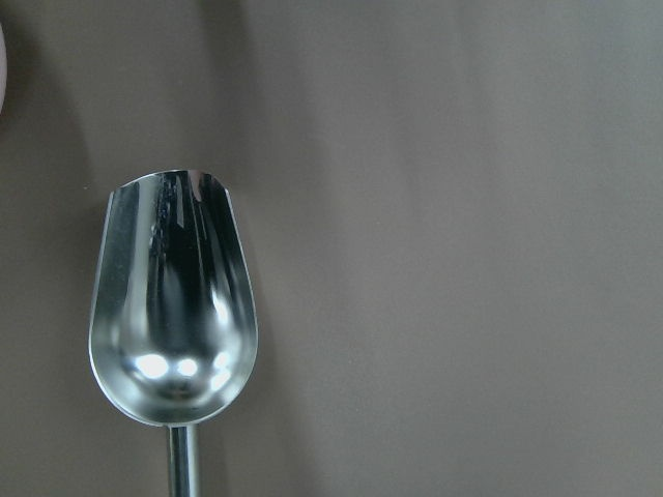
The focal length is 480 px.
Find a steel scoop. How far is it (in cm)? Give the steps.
Location: (171, 301)
Endpoints: (89, 333), (257, 333)
Apparent size = 257 - 89 = 168 px
True size: about 9.6 cm
Depth = focal length * true size / apparent size = 480 * 9.6 / 168 = 27.4 cm
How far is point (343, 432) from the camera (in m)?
0.32
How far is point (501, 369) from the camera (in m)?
0.32
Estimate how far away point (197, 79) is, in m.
0.29
